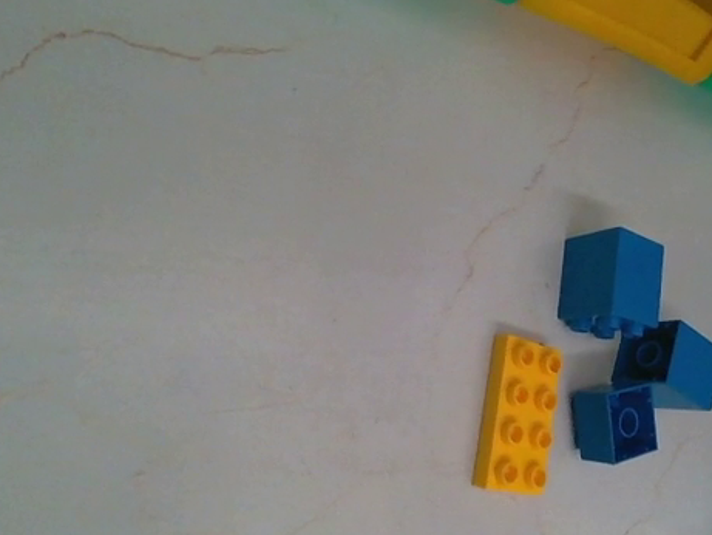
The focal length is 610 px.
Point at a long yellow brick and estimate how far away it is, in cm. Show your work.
Pixel: (519, 412)
Edge pixels: (508, 491), (529, 341)
Apparent span = √((529 − 508)² + (491 − 341)²) = 151 px
Real span ≈ 6.2 cm
Distance = focal length × real span ÷ apparent span = 610 × 6.2 ÷ 151 = 25.0 cm
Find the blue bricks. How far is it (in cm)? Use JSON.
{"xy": [610, 280], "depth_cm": 25.7}
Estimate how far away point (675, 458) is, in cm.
32.5
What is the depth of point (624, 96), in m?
0.31
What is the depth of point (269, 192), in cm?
20.6
